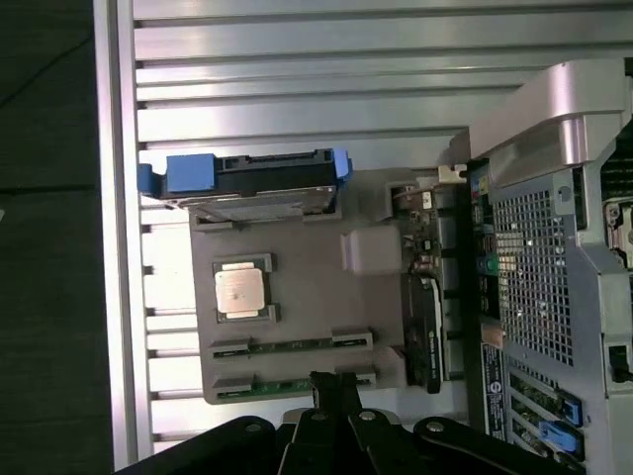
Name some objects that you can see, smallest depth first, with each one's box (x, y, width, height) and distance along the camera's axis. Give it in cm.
1. silver computer case: [444, 59, 189, 416]; 23.9 cm
2. green RAM module: [218, 379, 153, 21]; 35.3 cm
3. green RAM module: [214, 337, 154, 21]; 36.2 cm

